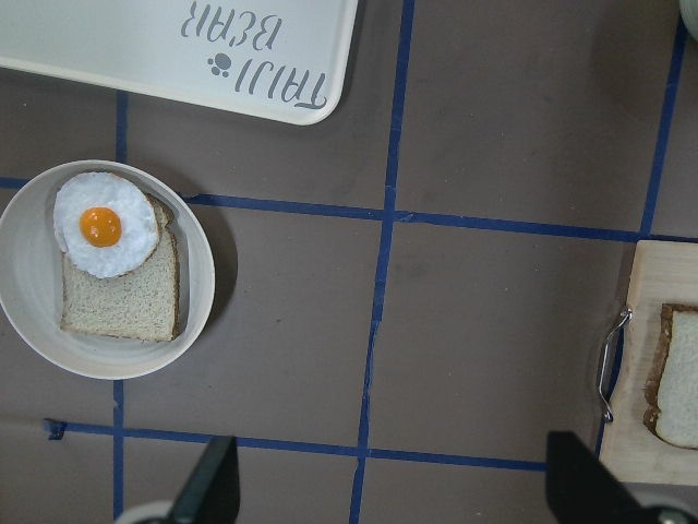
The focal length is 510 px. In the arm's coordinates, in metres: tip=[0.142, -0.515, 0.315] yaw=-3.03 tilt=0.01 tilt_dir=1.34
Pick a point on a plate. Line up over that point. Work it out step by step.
Plate: at (22, 317)
Going straight down, the gripper lands at: (366, 281)
Gap right in the image ≈ -0.318 m
Gap up in the image ≈ -0.023 m
Image right, in the arm's axes = (cos(yaw), sin(yaw)) = (cos(-3.03), sin(-3.03)) = (-0.994, -0.111)
Image up, in the arm's axes = (-sin(yaw), cos(yaw)) = (0.111, -0.994)
Move = gap right · image right + gap up · image up = -0.318 · (-0.994, -0.111) + (-0.023) · (0.111, -0.994) = (0.314, 0.058) m
New position = tip + move = (0.142, -0.515) + (0.314, 0.058) = (0.456, -0.457) m
Distance to move = √(0.314² + 0.058²) = 0.319 m
Lined up already (within 0.02 m)? 0.319 ≥ 0.02, so no
